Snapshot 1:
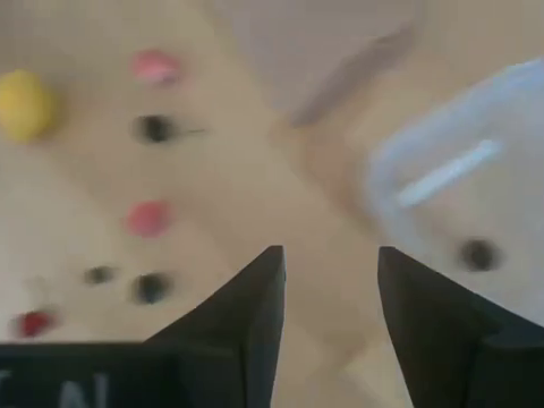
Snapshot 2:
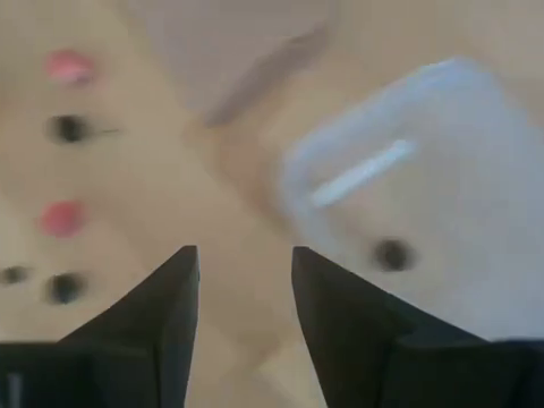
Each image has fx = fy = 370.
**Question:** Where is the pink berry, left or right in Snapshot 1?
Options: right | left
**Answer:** left

